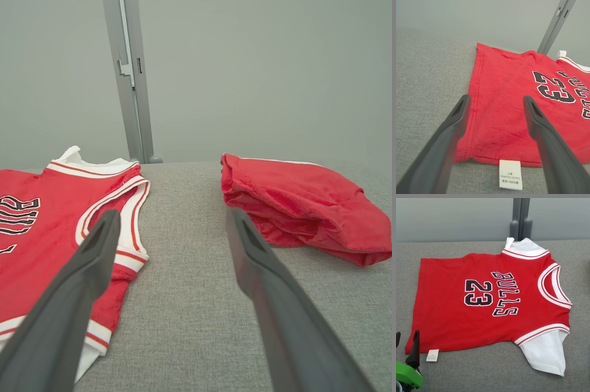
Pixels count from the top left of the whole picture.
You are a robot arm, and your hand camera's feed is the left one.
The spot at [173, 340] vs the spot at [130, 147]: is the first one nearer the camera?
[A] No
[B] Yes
B
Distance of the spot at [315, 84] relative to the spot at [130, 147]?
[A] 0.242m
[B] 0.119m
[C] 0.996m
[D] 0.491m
D
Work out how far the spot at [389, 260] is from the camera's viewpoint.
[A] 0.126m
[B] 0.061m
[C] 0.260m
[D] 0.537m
C
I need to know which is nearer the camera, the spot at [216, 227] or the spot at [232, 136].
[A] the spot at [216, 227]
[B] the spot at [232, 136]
A
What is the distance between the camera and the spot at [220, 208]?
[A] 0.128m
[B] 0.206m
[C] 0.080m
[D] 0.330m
D
